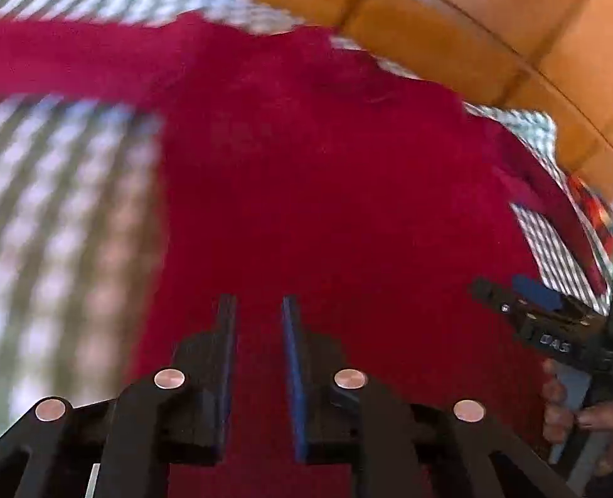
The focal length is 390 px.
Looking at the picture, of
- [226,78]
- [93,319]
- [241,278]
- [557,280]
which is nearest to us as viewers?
[93,319]

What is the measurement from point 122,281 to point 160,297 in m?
0.025

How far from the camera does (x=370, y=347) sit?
225 millimetres

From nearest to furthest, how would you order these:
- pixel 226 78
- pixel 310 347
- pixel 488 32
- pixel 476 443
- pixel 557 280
pixel 476 443
pixel 310 347
pixel 226 78
pixel 557 280
pixel 488 32

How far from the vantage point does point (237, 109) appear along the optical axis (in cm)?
28.4

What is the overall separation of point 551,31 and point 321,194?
2.028 ft

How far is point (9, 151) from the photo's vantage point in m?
0.188

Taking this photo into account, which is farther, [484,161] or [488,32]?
[488,32]

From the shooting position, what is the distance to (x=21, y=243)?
167 millimetres

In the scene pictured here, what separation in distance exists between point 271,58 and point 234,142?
0.436 feet

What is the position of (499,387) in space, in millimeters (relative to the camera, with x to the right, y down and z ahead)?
(147, 105, 252)

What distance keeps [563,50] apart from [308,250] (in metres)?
0.698

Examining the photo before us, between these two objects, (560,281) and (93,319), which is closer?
(93,319)

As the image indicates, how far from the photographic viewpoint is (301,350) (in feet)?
0.304

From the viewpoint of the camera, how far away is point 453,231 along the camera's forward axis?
0.331m

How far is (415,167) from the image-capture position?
35.9cm

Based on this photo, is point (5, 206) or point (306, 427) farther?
point (5, 206)

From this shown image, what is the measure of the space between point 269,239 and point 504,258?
244 mm

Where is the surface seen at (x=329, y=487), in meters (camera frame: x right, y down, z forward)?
(0.015, 0.120, 0.168)

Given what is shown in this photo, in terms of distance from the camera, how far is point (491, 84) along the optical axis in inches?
24.69

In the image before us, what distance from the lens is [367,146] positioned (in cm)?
34.1

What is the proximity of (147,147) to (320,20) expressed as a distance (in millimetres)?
420

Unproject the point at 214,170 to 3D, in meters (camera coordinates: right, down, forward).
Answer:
(-0.060, -0.051, 0.245)
